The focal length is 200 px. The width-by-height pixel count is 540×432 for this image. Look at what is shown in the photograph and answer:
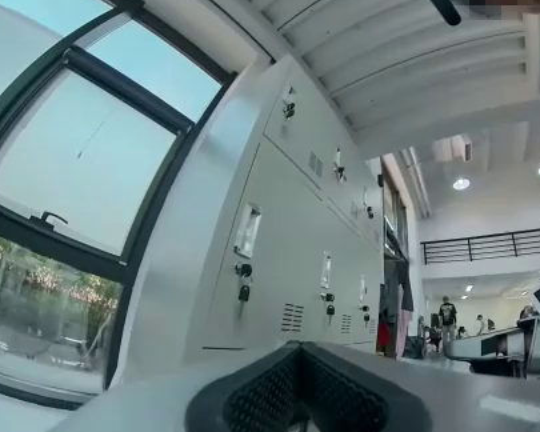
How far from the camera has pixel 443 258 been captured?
5.019m

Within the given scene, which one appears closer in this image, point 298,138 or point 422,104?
point 298,138

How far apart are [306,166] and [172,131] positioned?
888 mm

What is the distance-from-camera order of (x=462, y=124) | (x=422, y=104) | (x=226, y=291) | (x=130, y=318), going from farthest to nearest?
(x=422, y=104) > (x=462, y=124) > (x=130, y=318) > (x=226, y=291)

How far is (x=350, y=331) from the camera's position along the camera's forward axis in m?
0.581

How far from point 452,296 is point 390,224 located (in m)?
3.987

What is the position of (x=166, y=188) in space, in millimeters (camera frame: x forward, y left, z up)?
(961, 512, 141)

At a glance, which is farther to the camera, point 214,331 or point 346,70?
point 346,70

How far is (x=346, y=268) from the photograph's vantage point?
2.053ft

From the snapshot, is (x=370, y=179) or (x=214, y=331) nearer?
(x=214, y=331)

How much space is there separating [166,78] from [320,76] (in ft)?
4.041

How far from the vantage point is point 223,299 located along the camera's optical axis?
0.307 metres

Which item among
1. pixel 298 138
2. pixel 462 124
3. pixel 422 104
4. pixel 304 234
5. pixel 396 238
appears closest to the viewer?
pixel 304 234

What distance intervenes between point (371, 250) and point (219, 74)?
5.229ft

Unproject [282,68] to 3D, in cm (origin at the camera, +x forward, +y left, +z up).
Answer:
(58.5, -2.7, 47.5)

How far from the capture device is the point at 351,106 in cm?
175.3

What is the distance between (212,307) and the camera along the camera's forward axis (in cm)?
29.0

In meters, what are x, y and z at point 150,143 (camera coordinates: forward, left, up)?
(0.976, 0.624, 0.385)

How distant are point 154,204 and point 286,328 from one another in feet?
2.760

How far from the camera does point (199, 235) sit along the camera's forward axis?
0.363 m

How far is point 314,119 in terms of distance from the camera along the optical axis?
64.6 cm

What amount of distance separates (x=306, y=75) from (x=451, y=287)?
24.204 feet

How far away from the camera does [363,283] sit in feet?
2.329
